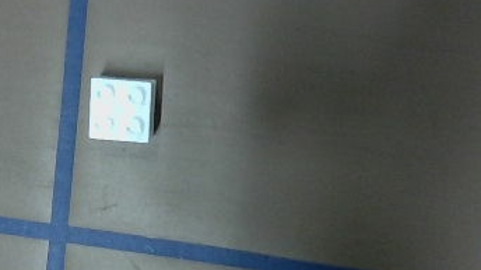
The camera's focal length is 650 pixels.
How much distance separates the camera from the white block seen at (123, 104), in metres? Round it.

0.34 m

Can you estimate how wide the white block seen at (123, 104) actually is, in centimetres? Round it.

3 cm

